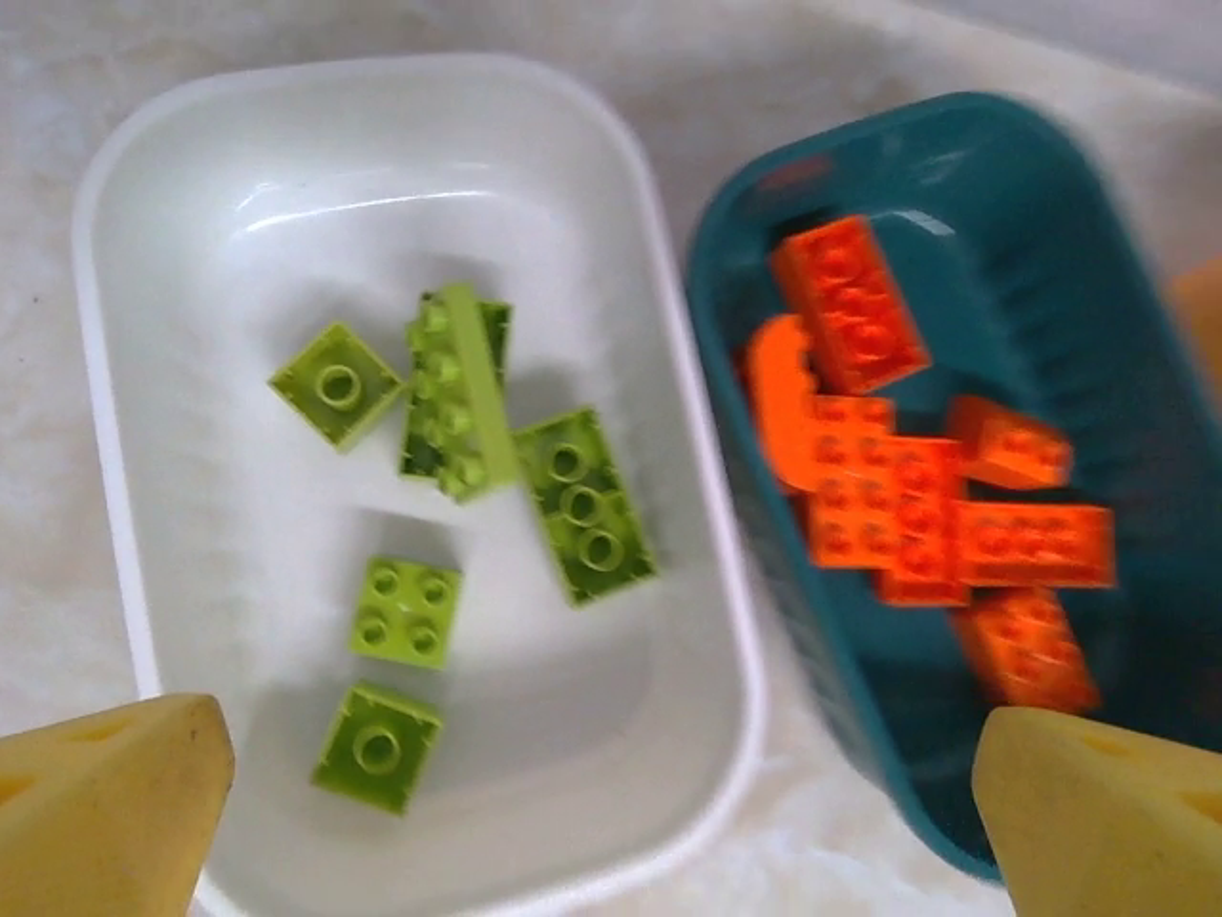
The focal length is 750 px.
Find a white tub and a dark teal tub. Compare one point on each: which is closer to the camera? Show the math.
White tub: at (172, 211), depth: about 22.4 cm
Dark teal tub: at (1070, 230), depth: about 27.8 cm
Comparison: 22.4 < 27.8
Answer: white tub
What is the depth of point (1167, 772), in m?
0.072
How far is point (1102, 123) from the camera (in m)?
0.342
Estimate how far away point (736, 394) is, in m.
0.226
